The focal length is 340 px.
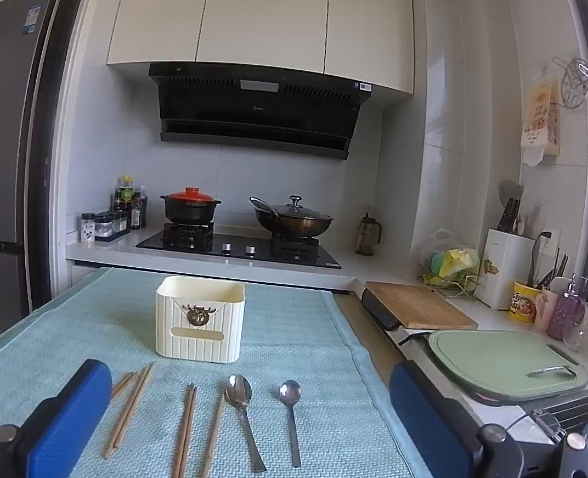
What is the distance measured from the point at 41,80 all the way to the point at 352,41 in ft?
3.88

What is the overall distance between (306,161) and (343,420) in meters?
1.34

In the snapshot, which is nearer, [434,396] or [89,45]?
[434,396]

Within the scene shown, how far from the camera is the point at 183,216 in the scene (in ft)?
4.22

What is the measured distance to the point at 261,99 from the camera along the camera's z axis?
4.507 ft

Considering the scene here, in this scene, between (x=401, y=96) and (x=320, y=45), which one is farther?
(x=401, y=96)

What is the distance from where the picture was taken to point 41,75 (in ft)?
2.70

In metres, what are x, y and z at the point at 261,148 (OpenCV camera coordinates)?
(-0.148, -0.438, 1.586)

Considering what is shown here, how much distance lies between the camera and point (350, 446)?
1.353ft

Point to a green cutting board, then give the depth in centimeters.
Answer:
[507,365], 54.0 centimeters

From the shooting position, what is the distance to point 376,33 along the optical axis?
119.4 cm

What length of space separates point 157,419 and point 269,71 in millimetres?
1208

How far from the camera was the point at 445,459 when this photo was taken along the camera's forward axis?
0.07 m

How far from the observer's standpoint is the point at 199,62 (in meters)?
1.15

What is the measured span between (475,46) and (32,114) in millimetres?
1658

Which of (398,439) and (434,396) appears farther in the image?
(398,439)

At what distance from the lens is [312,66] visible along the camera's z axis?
1.19 m

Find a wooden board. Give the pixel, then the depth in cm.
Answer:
[419,313], 77.5 cm

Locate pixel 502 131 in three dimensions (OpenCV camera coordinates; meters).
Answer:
(0.770, -0.396, 1.014)

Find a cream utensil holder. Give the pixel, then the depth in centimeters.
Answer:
(199,319), 56.7 centimeters
